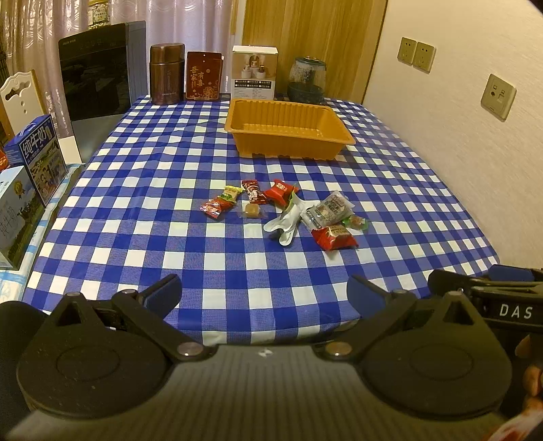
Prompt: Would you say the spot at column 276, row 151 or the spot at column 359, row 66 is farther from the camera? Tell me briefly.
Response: The spot at column 359, row 66 is the more distant one.

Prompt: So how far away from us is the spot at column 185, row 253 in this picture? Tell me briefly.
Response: Maybe 32.6 cm.

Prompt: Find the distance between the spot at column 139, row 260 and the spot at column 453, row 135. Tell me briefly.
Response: They're about 74.0 cm apart.

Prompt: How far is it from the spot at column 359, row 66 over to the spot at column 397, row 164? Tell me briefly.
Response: I'd say 48.8 cm.

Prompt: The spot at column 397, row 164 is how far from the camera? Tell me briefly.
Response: 58.5 cm, roughly.

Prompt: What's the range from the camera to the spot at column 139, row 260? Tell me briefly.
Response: It's 30.4 cm away.

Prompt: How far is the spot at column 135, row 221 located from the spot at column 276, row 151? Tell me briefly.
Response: About 31.7 cm.

